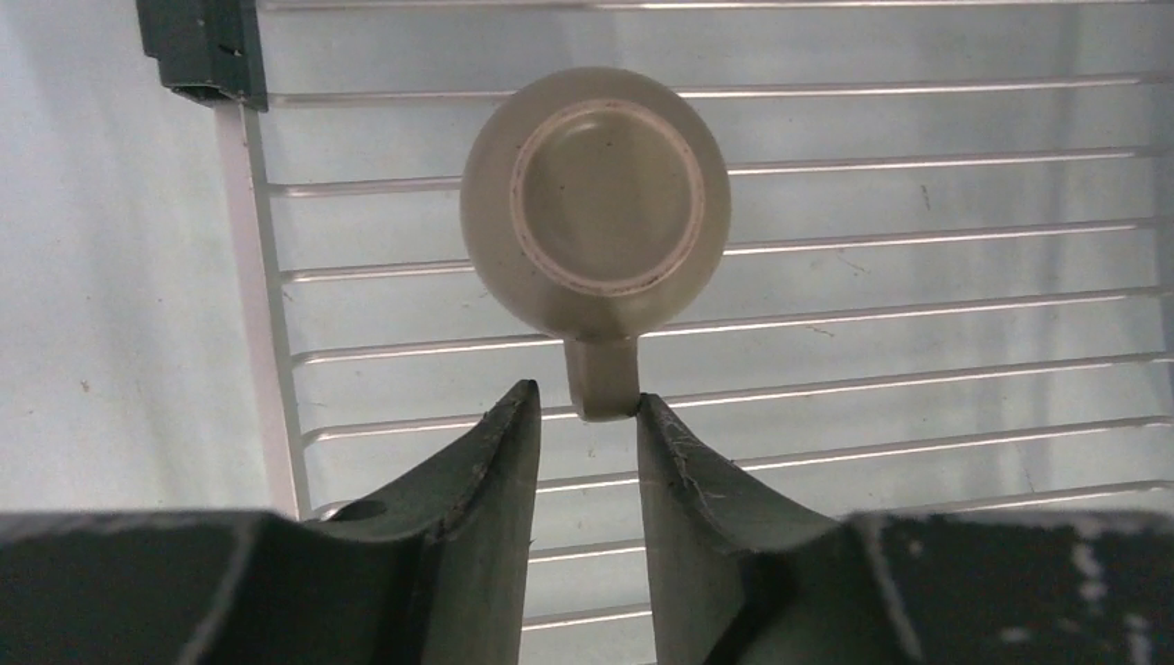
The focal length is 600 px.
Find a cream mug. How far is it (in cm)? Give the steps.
Pixel: (597, 179)
Edges: (528, 323), (662, 86)
Size in the image = √((662 − 528)² + (323 − 86)²) = 272 px
Physical size ≈ 5.6 cm
Depth = focal length × physical size / size in the image = 600 × 5.6 / 272 = 12.4 cm
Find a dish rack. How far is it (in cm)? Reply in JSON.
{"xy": [915, 356], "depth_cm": 24.5}
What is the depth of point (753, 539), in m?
0.062
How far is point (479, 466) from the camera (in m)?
0.093
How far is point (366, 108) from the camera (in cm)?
20.4
